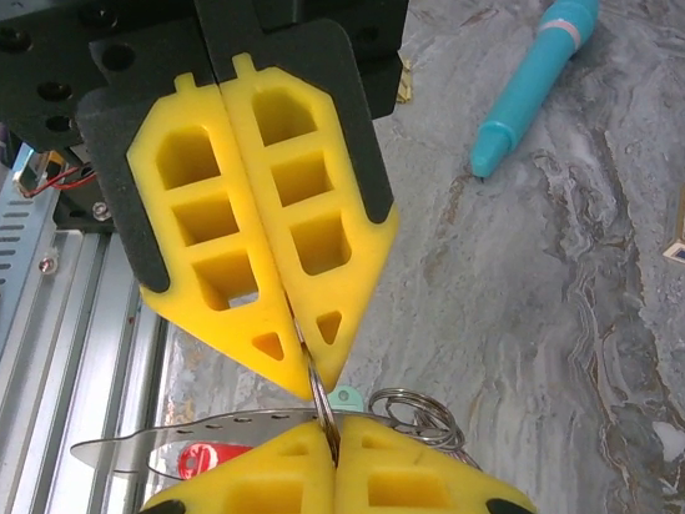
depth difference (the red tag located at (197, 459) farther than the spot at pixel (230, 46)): 16.8 centimeters.
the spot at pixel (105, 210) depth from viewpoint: 33.4 centimeters.
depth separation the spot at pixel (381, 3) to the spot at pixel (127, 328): 18.3 centimeters.
